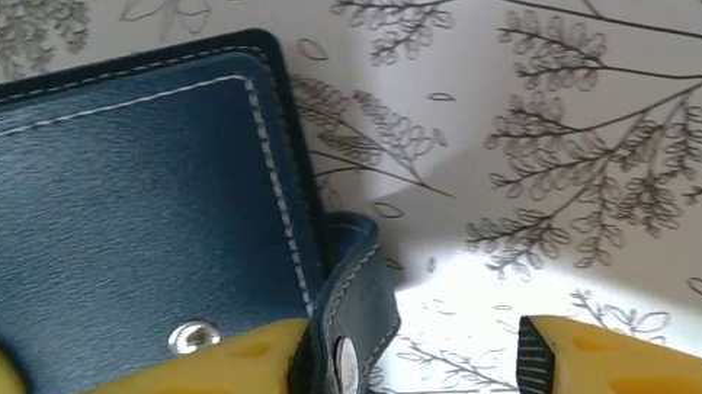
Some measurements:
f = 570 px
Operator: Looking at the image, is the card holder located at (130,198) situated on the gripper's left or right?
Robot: That's left.
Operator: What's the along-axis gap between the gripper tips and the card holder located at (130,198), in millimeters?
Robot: That'd be 15 millimeters.
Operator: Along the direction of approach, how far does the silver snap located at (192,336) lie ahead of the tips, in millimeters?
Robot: Around 9 millimeters to go.
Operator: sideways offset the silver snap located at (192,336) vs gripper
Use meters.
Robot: Looks like 0.042 meters to the left.
